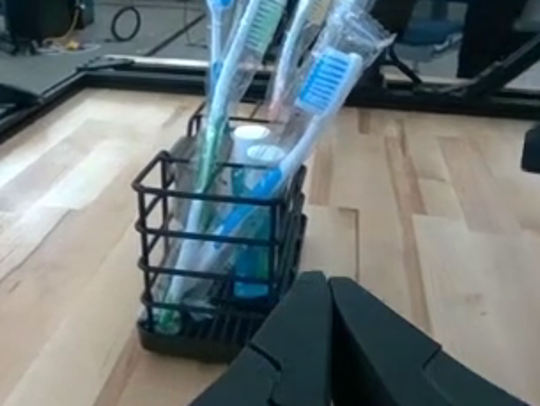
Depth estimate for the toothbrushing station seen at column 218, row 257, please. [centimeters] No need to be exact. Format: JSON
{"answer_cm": 32}
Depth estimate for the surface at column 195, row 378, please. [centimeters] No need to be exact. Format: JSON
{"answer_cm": 33}
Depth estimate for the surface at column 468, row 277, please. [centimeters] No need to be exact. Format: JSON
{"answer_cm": 43}
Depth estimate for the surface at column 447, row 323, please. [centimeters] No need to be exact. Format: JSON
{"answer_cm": 38}
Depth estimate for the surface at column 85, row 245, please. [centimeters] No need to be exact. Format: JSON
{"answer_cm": 44}
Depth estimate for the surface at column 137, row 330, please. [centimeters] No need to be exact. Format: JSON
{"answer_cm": 34}
